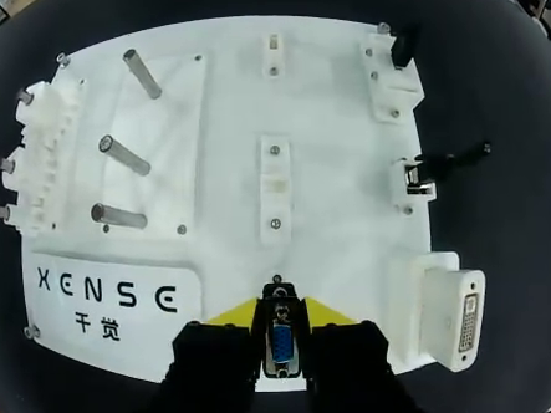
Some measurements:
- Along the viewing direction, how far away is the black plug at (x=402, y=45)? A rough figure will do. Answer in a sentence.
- The estimated depth of the black plug at (x=402, y=45) from the camera is 117 millimeters.
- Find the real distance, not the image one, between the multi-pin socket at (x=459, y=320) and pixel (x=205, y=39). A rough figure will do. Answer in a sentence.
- Going straight from the multi-pin socket at (x=459, y=320) to pixel (x=205, y=39) covers 222 millimeters.
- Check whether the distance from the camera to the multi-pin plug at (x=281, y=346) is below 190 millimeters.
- Yes.
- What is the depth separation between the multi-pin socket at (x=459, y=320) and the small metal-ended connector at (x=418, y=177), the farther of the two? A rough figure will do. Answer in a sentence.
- The depth of the small metal-ended connector at (x=418, y=177) exceeds that of the multi-pin socket at (x=459, y=320) by 40 millimeters.
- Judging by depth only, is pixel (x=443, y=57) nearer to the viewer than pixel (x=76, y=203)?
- No.
